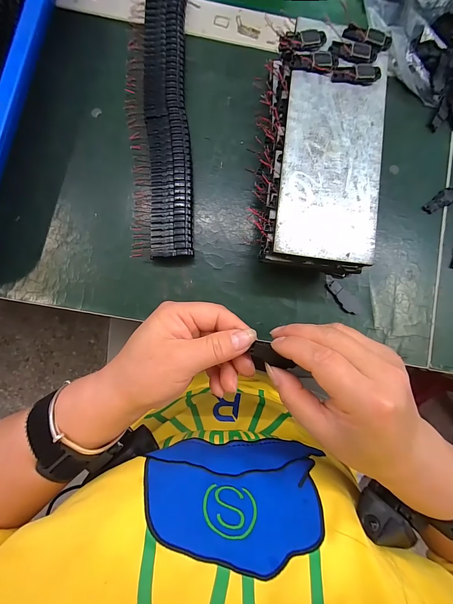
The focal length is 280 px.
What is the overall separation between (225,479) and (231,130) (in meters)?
0.31

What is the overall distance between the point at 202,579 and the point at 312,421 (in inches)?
4.33

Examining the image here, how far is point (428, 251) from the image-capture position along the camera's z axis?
0.28m

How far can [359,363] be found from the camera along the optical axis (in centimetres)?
17.2

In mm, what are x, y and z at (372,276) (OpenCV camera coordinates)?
(145, -26, 276)

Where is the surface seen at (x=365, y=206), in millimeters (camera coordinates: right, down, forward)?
(110, -76, 219)

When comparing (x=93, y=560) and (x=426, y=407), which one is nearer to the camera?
(x=93, y=560)

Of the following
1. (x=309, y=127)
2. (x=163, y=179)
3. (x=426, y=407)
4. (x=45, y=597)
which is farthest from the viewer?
(x=426, y=407)

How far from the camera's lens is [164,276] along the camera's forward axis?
266 mm

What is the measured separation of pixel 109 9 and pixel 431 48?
1.080 ft

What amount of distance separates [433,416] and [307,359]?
4.029 ft

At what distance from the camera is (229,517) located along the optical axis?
18.8 centimetres

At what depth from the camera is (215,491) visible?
0.20m

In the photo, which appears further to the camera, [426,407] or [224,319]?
[426,407]

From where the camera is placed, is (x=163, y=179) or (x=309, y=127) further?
(x=163, y=179)

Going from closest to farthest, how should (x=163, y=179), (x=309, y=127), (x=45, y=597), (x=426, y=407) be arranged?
(x=45, y=597), (x=309, y=127), (x=163, y=179), (x=426, y=407)

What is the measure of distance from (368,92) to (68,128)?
272mm

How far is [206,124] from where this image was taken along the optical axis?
279mm

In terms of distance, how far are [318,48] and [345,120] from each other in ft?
0.21

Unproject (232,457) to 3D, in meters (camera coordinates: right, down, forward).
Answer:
(0.005, 0.126, 0.225)

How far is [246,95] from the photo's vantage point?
0.28 m

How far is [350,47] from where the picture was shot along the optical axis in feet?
0.74

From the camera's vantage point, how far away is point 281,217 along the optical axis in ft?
0.70
